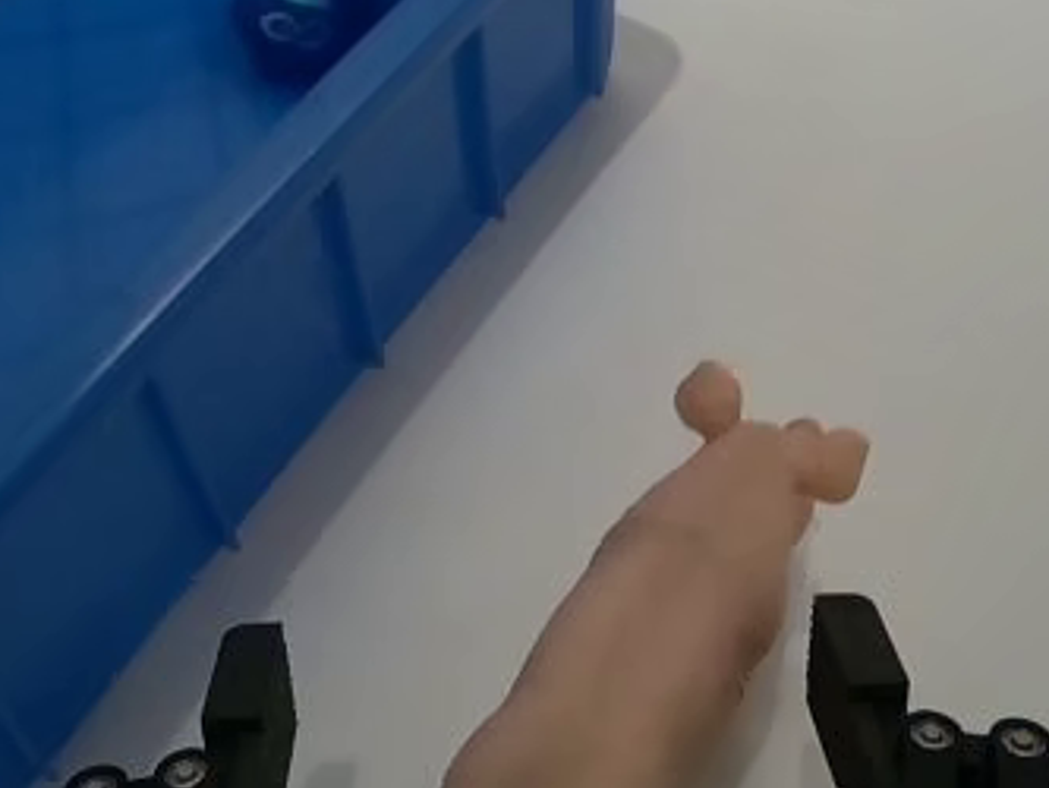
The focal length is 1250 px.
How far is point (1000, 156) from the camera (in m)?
0.285
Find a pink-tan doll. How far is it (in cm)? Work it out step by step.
Location: (659, 575)
Opposite edges: (556, 615), (745, 709)
Size in the image = sqrt((745 - 556)**2 + (709 - 615)**2) = 211 px
True size ~ 2.9 cm
Depth = focal length * true size / size in the image = 1250 * 2.9 / 211 = 17.2 cm
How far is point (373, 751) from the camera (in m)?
0.202
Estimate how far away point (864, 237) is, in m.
0.271
